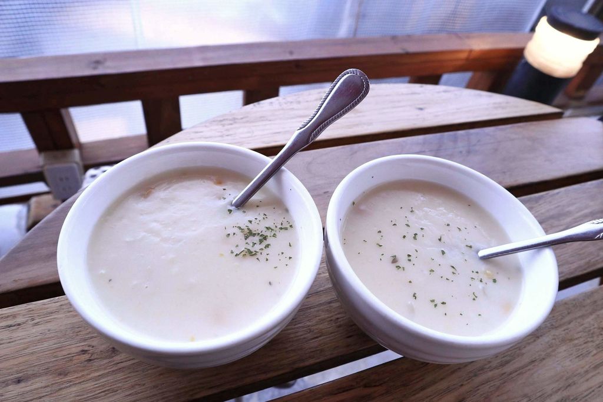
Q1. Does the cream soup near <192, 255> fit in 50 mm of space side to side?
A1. No

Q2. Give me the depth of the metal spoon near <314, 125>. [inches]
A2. About 11.9 in.

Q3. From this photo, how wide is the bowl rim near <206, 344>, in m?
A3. I'd put it at 0.117 m.

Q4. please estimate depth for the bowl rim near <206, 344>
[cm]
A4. It's about 22.9 cm away.

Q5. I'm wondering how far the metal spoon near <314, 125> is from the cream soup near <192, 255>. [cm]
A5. Somewhere around 9.5 cm.

